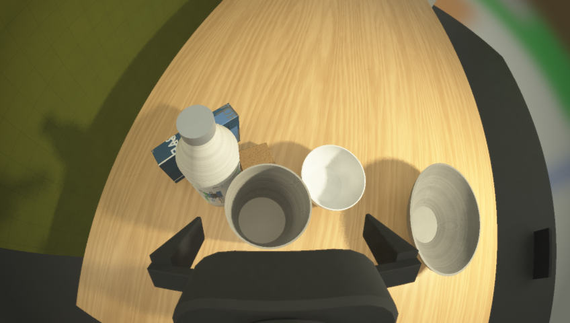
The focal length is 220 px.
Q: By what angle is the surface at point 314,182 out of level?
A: Approx. 0 degrees.
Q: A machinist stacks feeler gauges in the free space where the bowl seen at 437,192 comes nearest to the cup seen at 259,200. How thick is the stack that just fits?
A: Approx. 16 cm.
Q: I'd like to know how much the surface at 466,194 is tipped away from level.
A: Approx. 63 degrees.
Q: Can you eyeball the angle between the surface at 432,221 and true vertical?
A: Approx. 90 degrees.
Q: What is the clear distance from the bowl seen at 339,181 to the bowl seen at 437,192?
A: Approx. 7 cm.
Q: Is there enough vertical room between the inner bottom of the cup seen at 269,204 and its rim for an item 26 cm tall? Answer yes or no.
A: No.
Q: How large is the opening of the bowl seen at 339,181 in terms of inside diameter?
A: Approx. 9 cm.
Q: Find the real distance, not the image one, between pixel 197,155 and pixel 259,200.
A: Approx. 16 cm.
